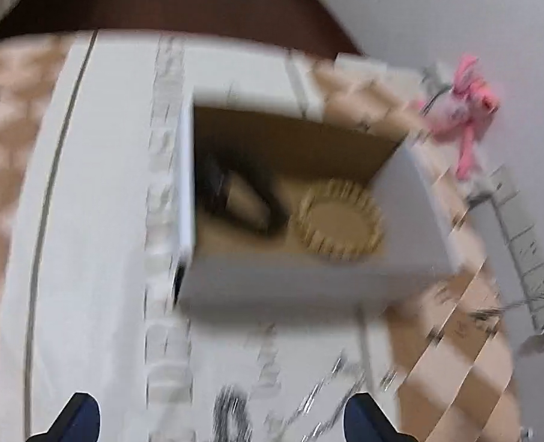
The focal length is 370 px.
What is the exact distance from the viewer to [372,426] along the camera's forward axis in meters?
0.087

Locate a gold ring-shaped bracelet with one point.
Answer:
[340, 225]

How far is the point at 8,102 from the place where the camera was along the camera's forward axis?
0.270 m

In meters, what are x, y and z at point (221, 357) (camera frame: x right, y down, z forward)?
(-0.030, 0.084, 0.213)

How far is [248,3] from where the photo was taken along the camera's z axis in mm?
1522

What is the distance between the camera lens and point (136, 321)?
20.7 cm

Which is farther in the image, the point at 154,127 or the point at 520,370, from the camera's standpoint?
the point at 520,370

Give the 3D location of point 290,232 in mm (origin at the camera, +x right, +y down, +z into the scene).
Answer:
(14, 8, 279)

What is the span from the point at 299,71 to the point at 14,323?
1.282 ft

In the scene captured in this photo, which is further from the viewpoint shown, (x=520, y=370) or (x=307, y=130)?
(x=520, y=370)

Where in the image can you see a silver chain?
(313, 405)

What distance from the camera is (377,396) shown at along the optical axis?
233 millimetres

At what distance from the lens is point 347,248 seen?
0.284 m

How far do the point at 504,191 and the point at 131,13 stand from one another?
1.392 m

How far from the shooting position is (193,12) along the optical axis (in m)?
1.333

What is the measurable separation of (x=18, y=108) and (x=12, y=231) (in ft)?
0.455

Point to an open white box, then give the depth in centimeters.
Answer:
[313, 273], 19.4 centimeters

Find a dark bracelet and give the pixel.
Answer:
(241, 201)

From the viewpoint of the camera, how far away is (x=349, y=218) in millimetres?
308

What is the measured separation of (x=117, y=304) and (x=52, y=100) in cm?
21.2
